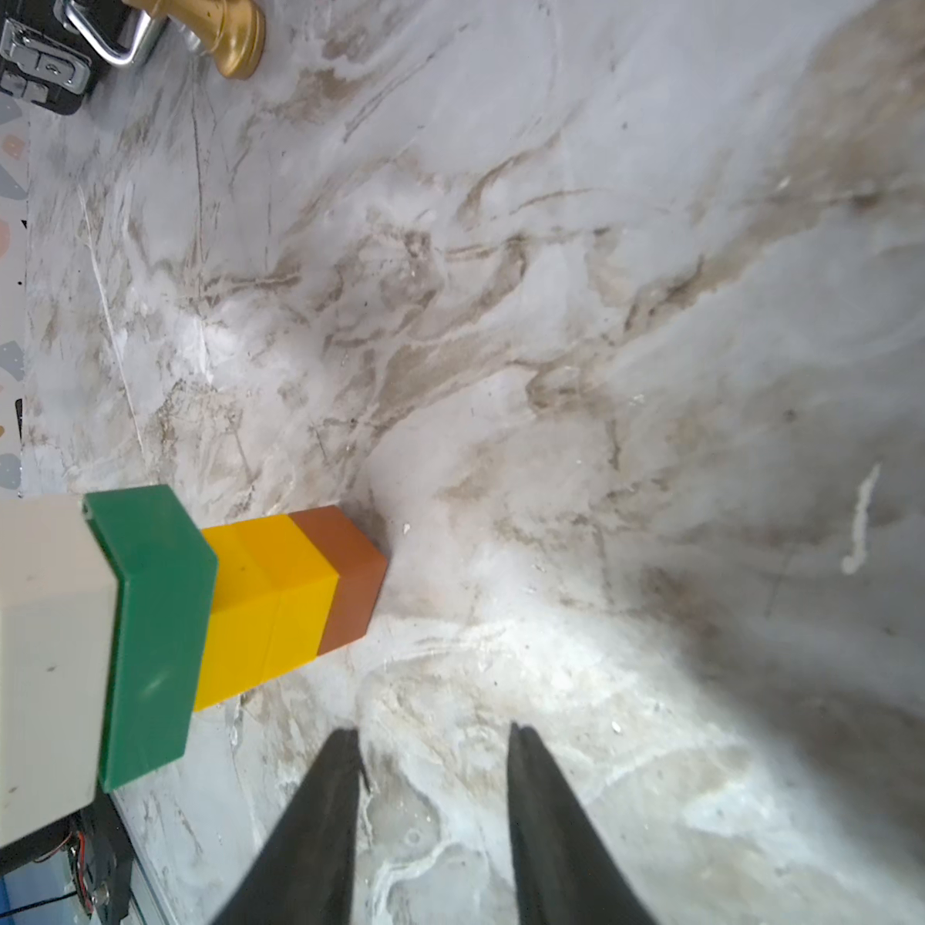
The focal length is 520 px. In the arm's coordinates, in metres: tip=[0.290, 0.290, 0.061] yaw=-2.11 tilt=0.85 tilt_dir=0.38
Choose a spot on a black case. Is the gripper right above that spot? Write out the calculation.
Black case: pixel (37, 85)
Going straight down, the gripper lands at: (560, 680)
Offset right in the image ~ -0.329 m
Offset up in the image ~ 0.265 m
Image right, in the arm's axes = (cos(yaw), sin(yaw)) = (cos(-2.11), sin(-2.11)) = (-0.513, -0.858)
Image up, in the arm's axes = (-sin(yaw), cos(yaw)) = (0.858, -0.513)
Move = offset right * image right + offset up * image up = -0.329 * (-0.513, -0.858) + 0.265 * (0.858, -0.513) = (0.396, 0.146) m
Target = tip + move = (0.290, 0.290) + (0.396, 0.146) = (0.686, 0.436) m
Length of the move = sqrt(0.396**2 + 0.146**2) = 0.422 m
Lined up (within 0.02 m)? 0.422 >= 0.02, so no
